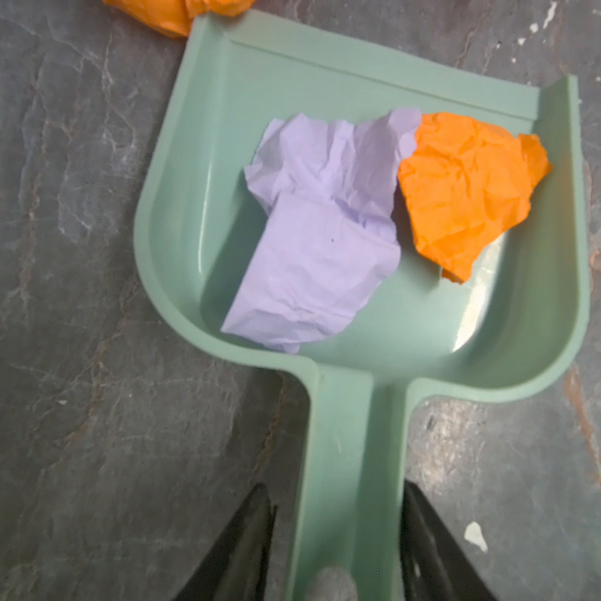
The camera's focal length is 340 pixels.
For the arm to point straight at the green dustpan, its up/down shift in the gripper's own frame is 0.8 inches up.
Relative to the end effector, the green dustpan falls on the right.
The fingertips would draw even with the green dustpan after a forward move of 1.8 inches.
